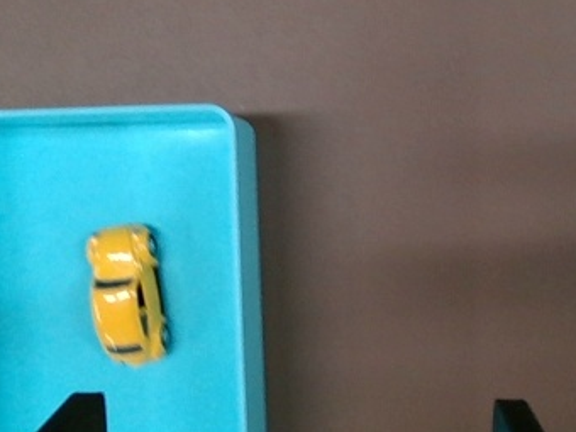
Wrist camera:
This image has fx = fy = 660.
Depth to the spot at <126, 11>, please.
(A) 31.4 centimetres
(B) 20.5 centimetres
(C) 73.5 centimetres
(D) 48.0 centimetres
(D) 48.0 centimetres
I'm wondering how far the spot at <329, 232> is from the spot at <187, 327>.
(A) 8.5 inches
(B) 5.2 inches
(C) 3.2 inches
(B) 5.2 inches
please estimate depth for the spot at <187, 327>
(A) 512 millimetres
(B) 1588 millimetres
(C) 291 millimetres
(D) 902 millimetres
(A) 512 millimetres
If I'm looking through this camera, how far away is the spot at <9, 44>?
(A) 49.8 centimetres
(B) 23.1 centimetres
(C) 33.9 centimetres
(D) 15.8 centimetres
(A) 49.8 centimetres
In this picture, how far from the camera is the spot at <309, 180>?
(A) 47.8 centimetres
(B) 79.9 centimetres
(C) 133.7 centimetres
(A) 47.8 centimetres
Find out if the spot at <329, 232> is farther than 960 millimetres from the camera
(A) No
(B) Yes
(A) No
